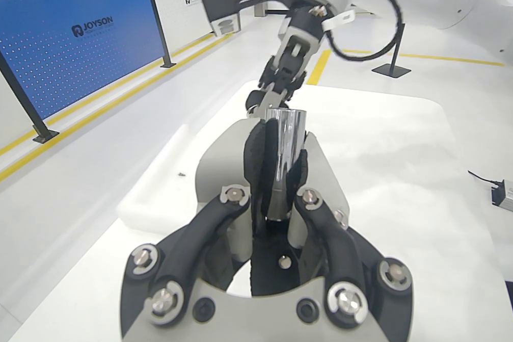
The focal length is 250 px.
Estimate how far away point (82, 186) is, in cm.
136.2
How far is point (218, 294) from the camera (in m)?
0.063
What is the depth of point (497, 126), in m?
1.618
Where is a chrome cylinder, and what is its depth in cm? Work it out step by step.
Position in the image: (290, 120)
Opposite edges: (285, 108), (285, 219)
Size in pixels = 219 − 108 = 111 px
Real size ≈ 4.9 cm
Distance = focal length × real size / size in pixels = 250 × 4.9 / 111 = 11.0 cm
